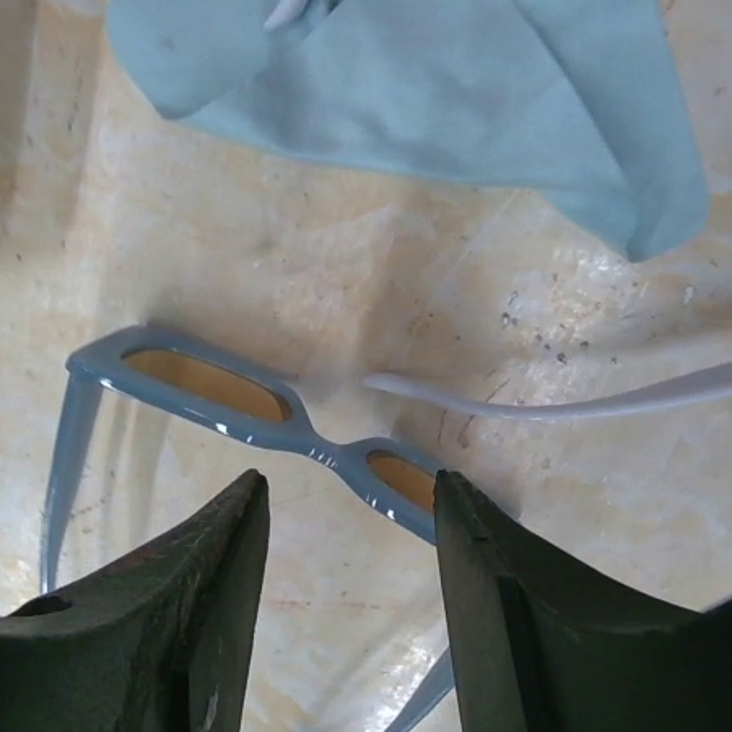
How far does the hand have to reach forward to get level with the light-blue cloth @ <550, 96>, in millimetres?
About 82 millimetres.
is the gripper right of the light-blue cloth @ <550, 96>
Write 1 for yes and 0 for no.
0
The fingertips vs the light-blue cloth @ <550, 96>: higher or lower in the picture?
Lower.
